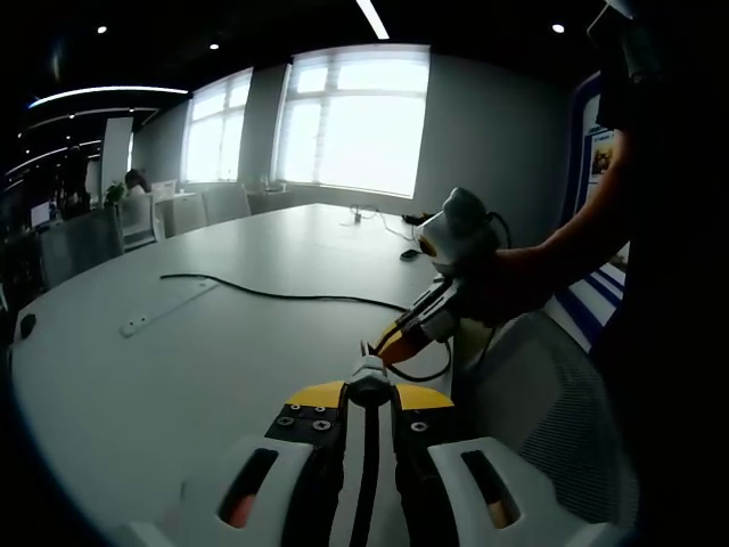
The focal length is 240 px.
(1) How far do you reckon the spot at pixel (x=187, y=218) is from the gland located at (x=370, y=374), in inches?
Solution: 150.6
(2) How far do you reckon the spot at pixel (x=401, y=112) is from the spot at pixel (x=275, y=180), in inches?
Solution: 70.3
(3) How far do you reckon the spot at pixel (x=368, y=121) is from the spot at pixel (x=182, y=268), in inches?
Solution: 93.1
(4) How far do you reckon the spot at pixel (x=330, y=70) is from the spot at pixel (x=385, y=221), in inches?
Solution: 87.3
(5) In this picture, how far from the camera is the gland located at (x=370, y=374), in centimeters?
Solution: 10.9
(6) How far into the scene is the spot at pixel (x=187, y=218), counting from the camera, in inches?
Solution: 107.1
